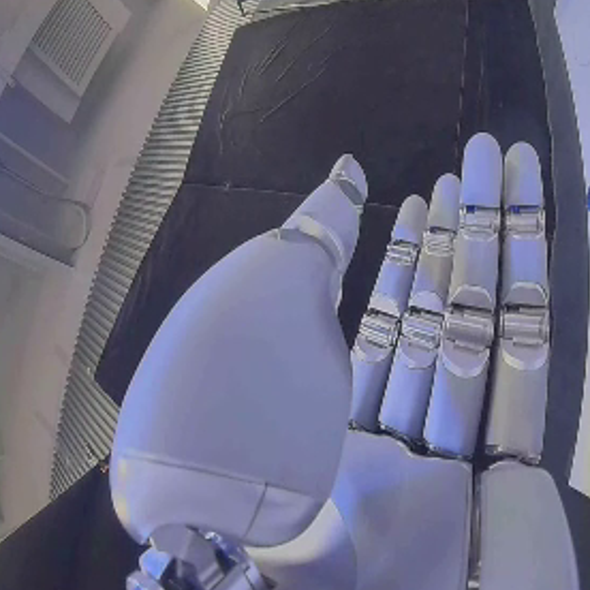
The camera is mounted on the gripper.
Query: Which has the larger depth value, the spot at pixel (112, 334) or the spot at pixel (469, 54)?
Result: Between the spot at pixel (112, 334) and the spot at pixel (469, 54), the more distant from the lens is the spot at pixel (112, 334).
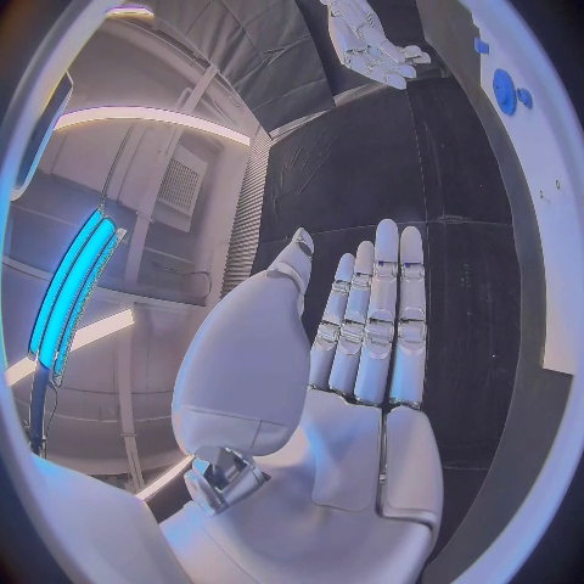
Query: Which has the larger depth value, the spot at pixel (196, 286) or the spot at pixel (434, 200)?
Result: Between the spot at pixel (196, 286) and the spot at pixel (434, 200), the more distant from the lens is the spot at pixel (196, 286).
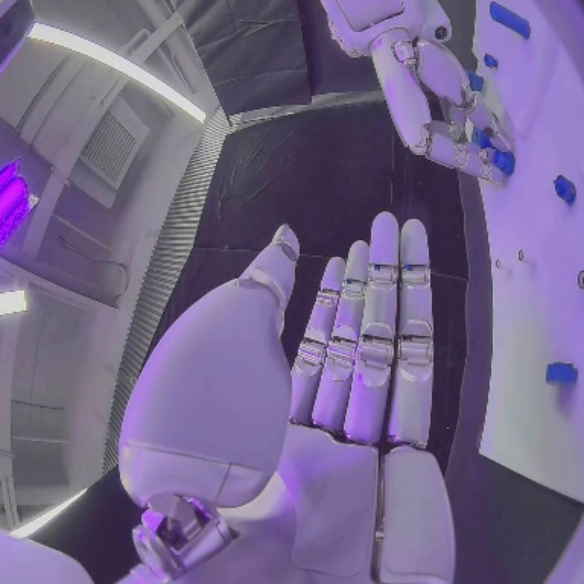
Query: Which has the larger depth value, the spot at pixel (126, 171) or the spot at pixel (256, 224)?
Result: Between the spot at pixel (126, 171) and the spot at pixel (256, 224), the more distant from the lens is the spot at pixel (126, 171).
